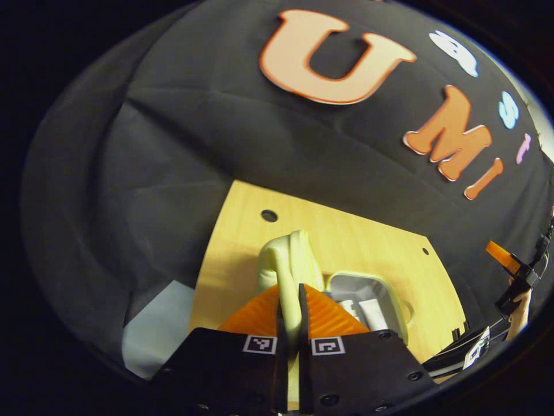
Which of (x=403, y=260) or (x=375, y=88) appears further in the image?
(x=403, y=260)

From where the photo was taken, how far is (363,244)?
2.132 ft

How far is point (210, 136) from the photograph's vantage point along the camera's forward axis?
1.611 ft

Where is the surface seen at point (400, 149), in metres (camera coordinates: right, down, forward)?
(0.364, -0.203, 0.439)

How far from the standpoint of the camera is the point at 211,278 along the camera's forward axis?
1.194 ft

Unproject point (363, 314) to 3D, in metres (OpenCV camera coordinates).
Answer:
(0.223, 0.322, 0.372)

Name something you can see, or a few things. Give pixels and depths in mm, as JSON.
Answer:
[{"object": "wooden table", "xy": [352, 231], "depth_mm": 695}]

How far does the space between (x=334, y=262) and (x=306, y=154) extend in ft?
1.30

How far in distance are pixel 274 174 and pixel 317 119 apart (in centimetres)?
27.1

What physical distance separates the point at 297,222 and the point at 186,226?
457 millimetres

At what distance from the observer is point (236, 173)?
25.61 inches

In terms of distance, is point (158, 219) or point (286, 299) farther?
point (158, 219)

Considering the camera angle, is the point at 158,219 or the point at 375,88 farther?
the point at 158,219

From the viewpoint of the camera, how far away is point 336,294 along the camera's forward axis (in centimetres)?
42.5

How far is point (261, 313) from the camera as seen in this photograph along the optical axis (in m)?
0.10

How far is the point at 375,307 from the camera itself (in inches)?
15.08

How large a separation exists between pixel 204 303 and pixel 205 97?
0.54 metres

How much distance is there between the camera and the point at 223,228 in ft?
1.64
